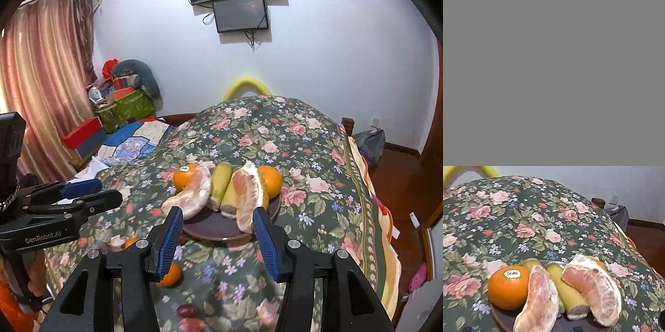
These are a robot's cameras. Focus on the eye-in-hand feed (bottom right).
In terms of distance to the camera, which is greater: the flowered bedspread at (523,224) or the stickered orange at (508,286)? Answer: the flowered bedspread
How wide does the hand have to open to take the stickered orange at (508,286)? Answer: 5.4cm
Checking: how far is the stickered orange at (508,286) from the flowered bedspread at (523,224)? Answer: 26.5cm
